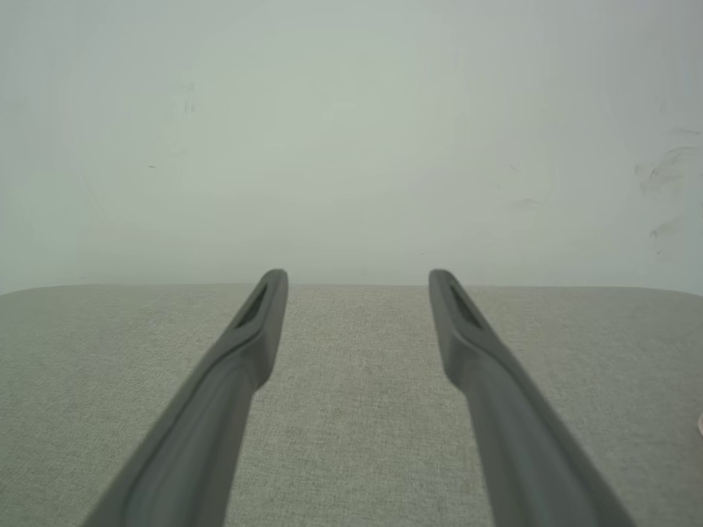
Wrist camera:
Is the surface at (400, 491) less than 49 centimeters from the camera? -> Yes.
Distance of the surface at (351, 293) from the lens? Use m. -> 0.468 meters.
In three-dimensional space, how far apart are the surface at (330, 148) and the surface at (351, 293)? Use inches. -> 9.9 inches.
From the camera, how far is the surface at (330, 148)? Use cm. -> 57.6 centimeters.
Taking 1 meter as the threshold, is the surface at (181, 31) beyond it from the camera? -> No.
